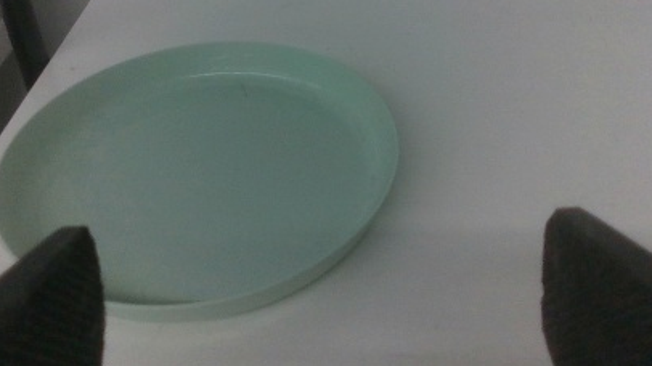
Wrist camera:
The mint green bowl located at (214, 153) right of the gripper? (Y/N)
N
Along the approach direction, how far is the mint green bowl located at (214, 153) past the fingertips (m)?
About 0.229 metres
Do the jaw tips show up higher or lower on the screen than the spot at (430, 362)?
Higher
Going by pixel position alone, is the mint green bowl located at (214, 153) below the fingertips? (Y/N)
N
